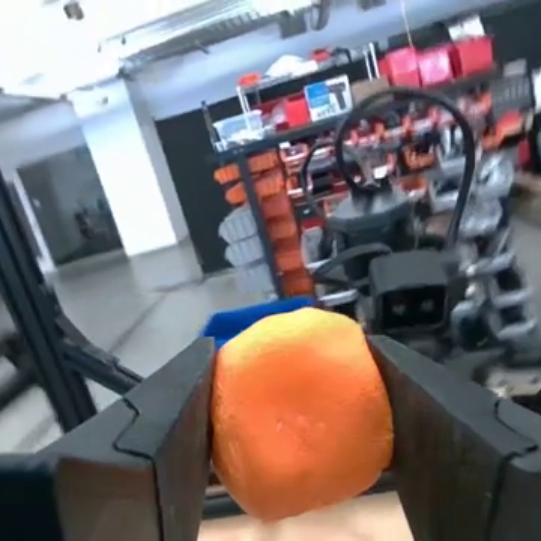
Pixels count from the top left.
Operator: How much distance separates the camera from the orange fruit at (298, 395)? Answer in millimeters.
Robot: About 89 millimetres from the camera.
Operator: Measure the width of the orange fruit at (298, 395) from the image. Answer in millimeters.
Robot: My estimate is 34 millimetres.
